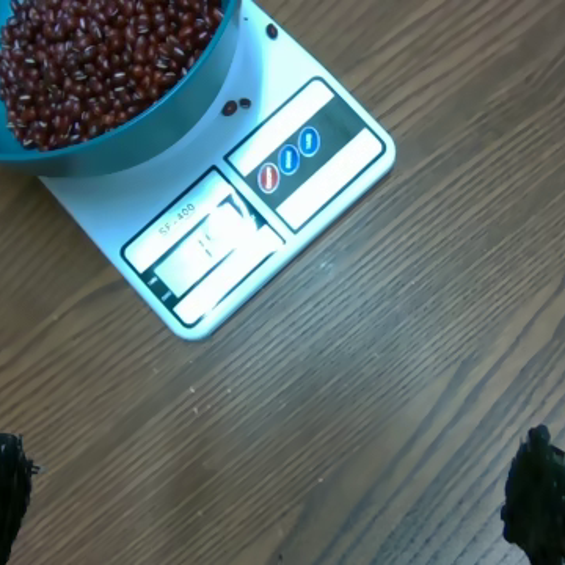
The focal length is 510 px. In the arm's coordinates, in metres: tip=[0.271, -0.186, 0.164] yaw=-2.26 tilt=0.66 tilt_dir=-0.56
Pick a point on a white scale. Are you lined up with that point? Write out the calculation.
White scale: at (203, 218)
Spot straight below the gripper: (305, 415)
Error right in the image: about -0.052 m
Error up in the image: about 0.100 m
Image right, in the arm's axes = (cos(yaw), sin(yaw)) = (cos(-2.26), sin(-2.26)) = (-0.636, -0.772)
Image up, in the arm's axes = (-sin(yaw), cos(yaw)) = (0.772, -0.636)
Move = error right * image right + error up * image up = -0.052 * (-0.636, -0.772) + 0.100 * (0.772, -0.636) = (0.110, -0.023) m
Target = tip + move = (0.271, -0.186) + (0.110, -0.023) = (0.381, -0.209) m
Length of the move = sqrt(0.110^2 + (-0.023)^2) = 0.112 m
Lined up (within 0.02 m)? 0.112 >= 0.02, so no
